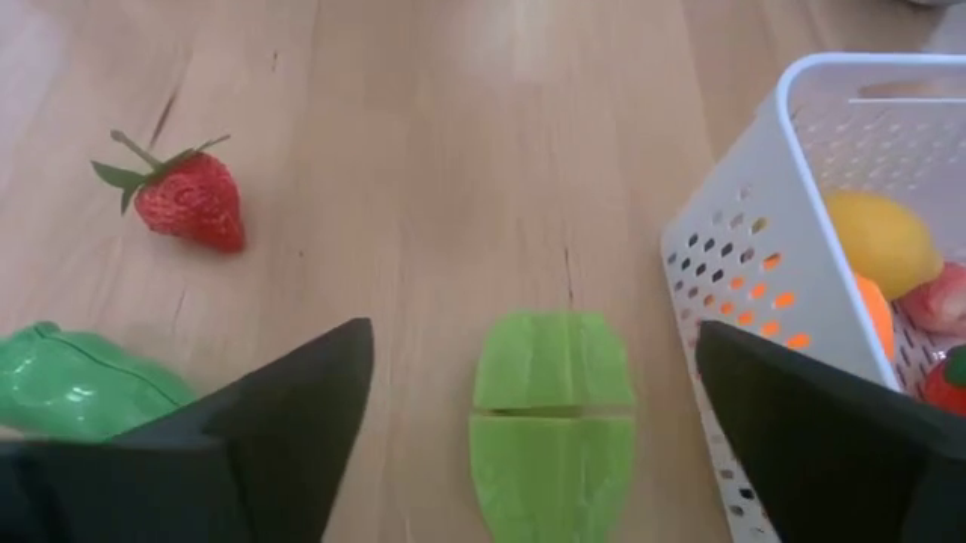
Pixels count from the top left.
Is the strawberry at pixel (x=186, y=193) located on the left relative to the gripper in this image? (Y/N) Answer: Y
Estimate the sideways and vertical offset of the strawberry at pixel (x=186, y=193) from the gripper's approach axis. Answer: left by 10.5 cm; up by 2.3 cm
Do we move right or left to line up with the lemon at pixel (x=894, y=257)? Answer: right
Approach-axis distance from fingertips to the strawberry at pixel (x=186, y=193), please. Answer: approx. 5.8 cm
